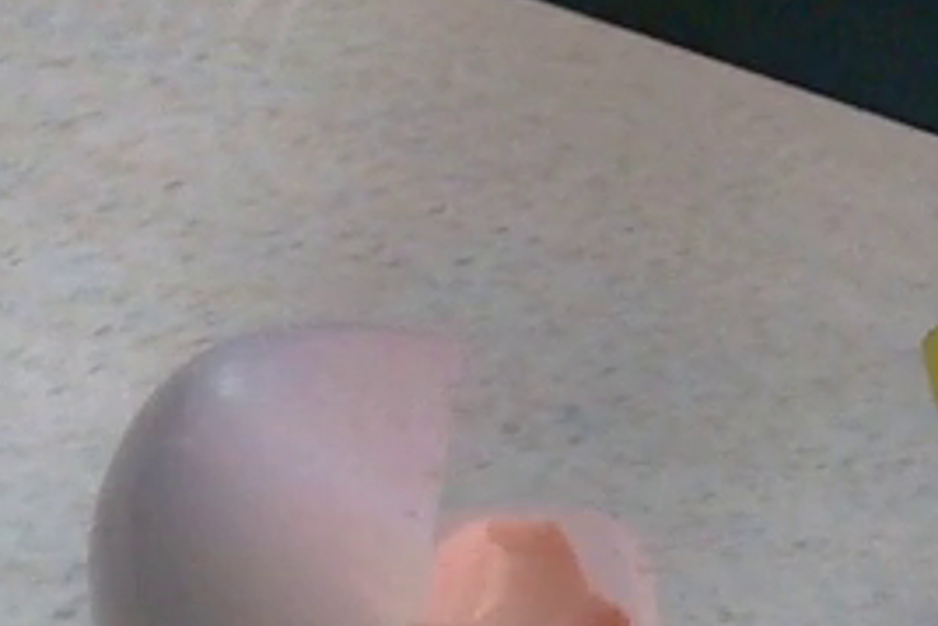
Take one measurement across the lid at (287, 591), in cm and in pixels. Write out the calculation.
Actual size: about 1.7 cm
Edge pixels: (91, 565), (417, 609)
Apparent size = sqrt((417 - 91)^2 + (609 - 565)^2) = 329 px
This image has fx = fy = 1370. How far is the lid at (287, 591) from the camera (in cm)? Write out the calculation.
Depth = focal length * actual size / apparent size = 1370 * 1.7 / 329 = 7.1 cm
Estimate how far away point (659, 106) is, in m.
0.593
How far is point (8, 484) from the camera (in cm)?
31.0
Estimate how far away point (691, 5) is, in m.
0.636
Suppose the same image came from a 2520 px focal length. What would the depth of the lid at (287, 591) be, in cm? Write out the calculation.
Depth = focal length * actual size / apparent size = 2520 * 1.7 / 329 = 13.0 cm
